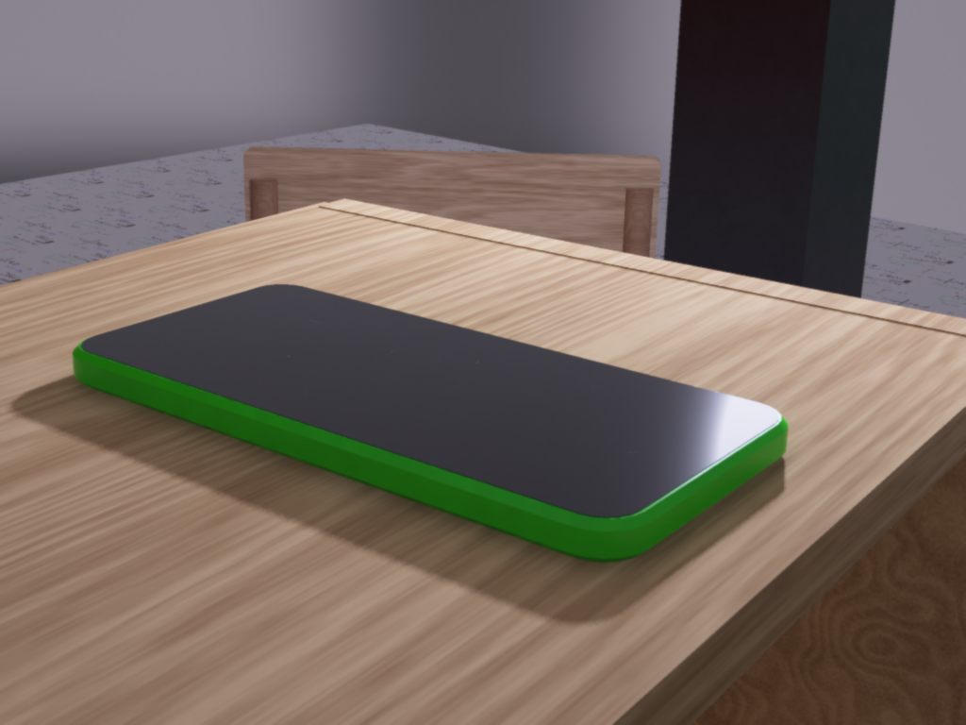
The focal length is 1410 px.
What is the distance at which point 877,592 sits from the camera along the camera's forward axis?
15.38 inches

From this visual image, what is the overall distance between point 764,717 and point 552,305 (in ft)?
0.482

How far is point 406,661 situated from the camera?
0.678 ft

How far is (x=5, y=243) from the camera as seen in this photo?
4.315 meters

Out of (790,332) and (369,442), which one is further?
(790,332)

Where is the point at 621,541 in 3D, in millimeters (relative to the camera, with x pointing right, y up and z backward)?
(23, -30, -234)

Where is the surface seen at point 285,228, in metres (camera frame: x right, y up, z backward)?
(-0.062, 0.042, -0.446)

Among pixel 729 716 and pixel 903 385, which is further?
pixel 729 716

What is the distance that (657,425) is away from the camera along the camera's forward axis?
0.899 feet

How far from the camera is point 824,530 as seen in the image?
9.87 inches

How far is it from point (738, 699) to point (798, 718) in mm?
19

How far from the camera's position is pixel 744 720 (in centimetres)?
42.8

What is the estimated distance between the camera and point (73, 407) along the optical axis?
0.979 feet

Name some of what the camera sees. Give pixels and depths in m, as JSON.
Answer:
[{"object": "phone", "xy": [445, 414], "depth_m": 0.277}]

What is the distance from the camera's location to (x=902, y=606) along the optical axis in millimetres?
387

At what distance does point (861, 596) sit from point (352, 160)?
108.7 cm

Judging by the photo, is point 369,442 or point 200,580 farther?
point 369,442

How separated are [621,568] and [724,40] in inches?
126.61
